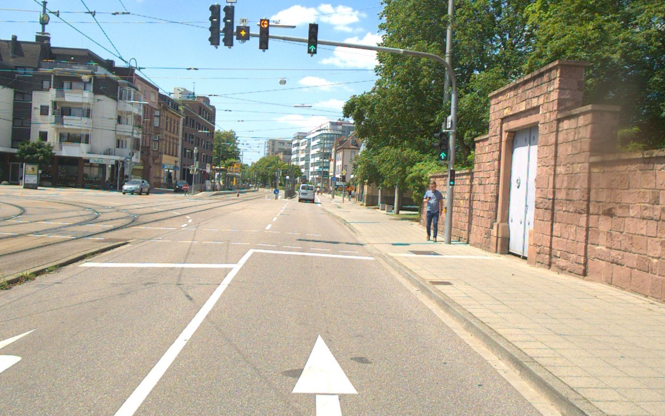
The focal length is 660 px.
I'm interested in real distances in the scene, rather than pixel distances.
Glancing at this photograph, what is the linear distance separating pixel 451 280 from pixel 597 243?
8.73ft

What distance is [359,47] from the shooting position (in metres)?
19.1

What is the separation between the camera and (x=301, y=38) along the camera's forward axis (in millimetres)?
19018

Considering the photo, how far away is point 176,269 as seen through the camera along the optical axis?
11.2 m

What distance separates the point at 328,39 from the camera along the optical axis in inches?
751

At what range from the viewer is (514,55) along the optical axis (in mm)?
28743

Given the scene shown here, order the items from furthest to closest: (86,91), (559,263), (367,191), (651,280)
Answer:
(86,91), (367,191), (559,263), (651,280)

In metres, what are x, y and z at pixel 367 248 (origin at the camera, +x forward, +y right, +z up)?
(17.17, 0.89, -1.00)

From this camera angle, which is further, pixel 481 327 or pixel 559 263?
pixel 559 263

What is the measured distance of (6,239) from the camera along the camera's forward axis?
14979 millimetres

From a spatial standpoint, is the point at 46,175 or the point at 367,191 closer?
the point at 367,191

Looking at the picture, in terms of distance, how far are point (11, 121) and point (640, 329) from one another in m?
77.9

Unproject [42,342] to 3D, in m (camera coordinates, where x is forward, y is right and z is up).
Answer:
(6.19, -2.70, -1.19)

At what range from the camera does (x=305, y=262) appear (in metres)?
13.1

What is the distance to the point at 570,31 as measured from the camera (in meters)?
18.3

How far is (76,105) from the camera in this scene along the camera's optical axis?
7406cm

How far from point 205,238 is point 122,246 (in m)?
3.02

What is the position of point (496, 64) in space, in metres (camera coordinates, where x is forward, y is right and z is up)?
(28.44, 7.05, 5.87)

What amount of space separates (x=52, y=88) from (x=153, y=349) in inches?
2918

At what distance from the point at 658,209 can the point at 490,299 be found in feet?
9.22

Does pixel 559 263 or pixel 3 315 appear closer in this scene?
pixel 3 315

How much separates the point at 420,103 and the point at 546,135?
17.3 metres

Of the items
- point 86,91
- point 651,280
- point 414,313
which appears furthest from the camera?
point 86,91
